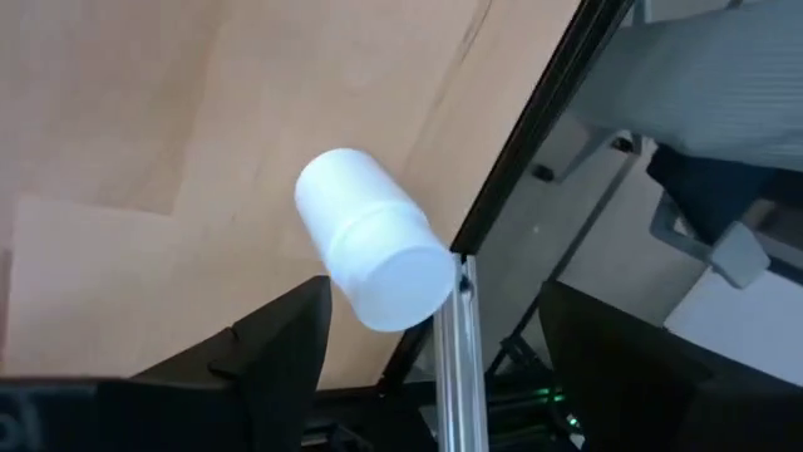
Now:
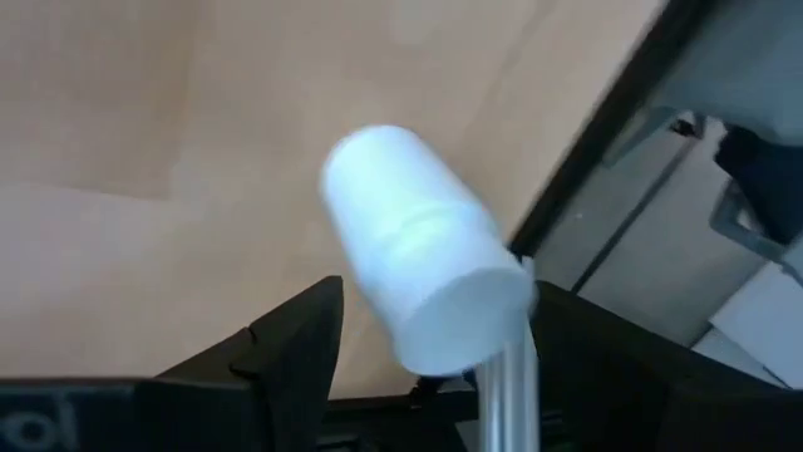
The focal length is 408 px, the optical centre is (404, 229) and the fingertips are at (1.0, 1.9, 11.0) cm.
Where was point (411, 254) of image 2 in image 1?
[361, 241]
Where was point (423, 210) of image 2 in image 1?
[371, 208]
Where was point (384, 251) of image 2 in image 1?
[343, 241]
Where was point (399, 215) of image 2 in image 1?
[354, 213]
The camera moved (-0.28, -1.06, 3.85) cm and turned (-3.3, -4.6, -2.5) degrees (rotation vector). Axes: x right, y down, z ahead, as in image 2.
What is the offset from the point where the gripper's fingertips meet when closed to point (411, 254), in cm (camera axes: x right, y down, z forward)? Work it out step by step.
Same point in image 1: (361, 241)
Lens distortion: small
With the camera's turn undone = (361, 241) rotated by (3.3, 4.6, 2.5) degrees = (394, 216)
Shift in y = 216 - 254 = -38 px
Pixels from centre = 216 - 229 = -13 px
Depth = (focal length * move down - pixels from centre * move ahead) / shift = (408 * (-1.06) - (-13) * 3.85) / (-38) = (-432.48 - (-50.05)) / (-38) = -382.43 / (-38) = 10.1 cm
Right of the camera = (x - centre x) * depth / focal length = (411 - 404) * 10.1 / 408 = 0.2 cm
Down from the camera = (y - centre y) * depth / focal length = (254 - 229) * 10.1 / 408 = 0.6 cm
From the fingertips = (right, down, depth) - fingertips = (0.2, 0.6, 10.1) - (1.0, 1.9, 11.0) = (-0.8, -1.3, -0.9) cm
Between the fingers? maybe
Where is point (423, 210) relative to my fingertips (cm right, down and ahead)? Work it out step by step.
Same point in image 1: (371, 208)
Lens distortion: small
With the camera's turn undone = (371, 208) rotated by (3.3, 4.6, 2.5) degrees = (405, 184)
Shift in y = 184 - 210 = -26 px
Pixels from centre = 184 - 229 = -45 px
Depth = (focal length * move down - pixels from centre * move ahead) / shift = (408 * (-1.06) - (-45) * 3.85) / (-26) = (-432.48 - (-173.25)) / (-26) = -259.23 / (-26) = 10.0 cm
Right of the camera = (x - centre x) * depth / focal length = (423 - 404) * 10.0 / 408 = 0.5 cm
Down from the camera = (y - centre y) * depth / focal length = (210 - 229) * 10.0 / 408 = -0.5 cm
From the fingertips = (right, down, depth) - fingertips = (0.5, -0.5, 10.0) - (1.0, 1.9, 11.0) = (-0.5, -2.4, -1.0) cm
Between the fingers? no
